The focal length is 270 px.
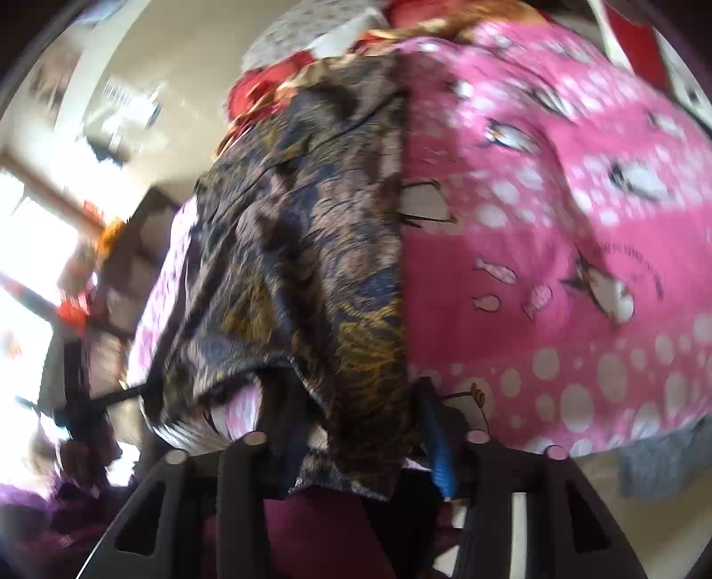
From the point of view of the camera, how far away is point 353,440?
107 mm

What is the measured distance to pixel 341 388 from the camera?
0.12m

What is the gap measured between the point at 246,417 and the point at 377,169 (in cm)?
20.1

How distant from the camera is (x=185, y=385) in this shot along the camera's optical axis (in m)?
0.23

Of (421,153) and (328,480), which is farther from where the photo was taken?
(421,153)

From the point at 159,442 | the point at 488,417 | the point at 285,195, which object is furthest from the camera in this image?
the point at 159,442

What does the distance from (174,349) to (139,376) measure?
0.615 ft

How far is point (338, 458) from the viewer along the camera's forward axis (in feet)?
0.34

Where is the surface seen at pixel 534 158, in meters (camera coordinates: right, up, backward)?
(0.130, 0.116, -0.147)

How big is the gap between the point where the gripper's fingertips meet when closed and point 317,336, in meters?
0.04

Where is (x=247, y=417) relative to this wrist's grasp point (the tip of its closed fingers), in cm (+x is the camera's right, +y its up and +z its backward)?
(-7.4, -3.1, -3.3)

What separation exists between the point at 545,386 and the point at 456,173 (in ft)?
0.50

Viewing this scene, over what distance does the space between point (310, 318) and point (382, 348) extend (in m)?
0.05

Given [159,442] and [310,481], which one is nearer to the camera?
[310,481]

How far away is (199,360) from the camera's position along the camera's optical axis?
0.611ft

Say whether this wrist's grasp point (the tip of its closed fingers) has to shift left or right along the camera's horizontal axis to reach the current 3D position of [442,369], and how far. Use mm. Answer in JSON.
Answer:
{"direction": "right", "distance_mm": 36}

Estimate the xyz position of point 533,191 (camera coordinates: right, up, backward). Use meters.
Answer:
(0.114, 0.081, -0.139)

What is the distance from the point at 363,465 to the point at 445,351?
0.06 metres

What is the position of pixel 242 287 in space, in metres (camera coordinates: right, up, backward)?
(-0.112, 0.028, -0.250)

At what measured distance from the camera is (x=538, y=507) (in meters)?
0.05

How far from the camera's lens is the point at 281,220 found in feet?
0.79

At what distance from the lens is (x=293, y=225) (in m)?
0.23

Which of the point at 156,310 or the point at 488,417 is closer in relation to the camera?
the point at 488,417

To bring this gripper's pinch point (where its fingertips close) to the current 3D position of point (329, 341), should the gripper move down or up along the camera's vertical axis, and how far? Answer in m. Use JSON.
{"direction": "up", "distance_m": 0.024}

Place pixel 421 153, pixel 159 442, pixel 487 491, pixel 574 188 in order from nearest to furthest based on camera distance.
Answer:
pixel 487 491
pixel 574 188
pixel 421 153
pixel 159 442

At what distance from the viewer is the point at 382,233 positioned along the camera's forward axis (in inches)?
5.69

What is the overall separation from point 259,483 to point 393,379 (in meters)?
0.07
